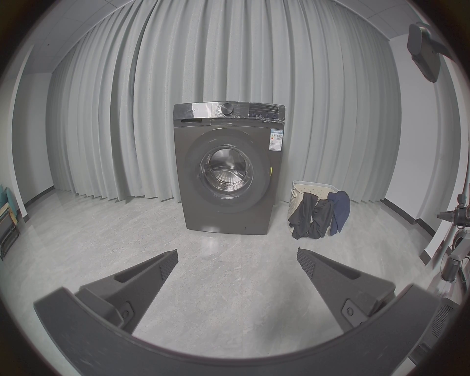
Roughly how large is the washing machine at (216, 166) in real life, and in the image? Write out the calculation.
Physical size ≈ 59.3 cm
Edge pixels: (176, 164), (279, 170)
Apparent size = √((279 − 176)² + (170 − 164)²) = 103 px
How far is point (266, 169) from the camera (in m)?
0.647
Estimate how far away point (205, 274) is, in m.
0.601
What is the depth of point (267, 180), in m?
0.667
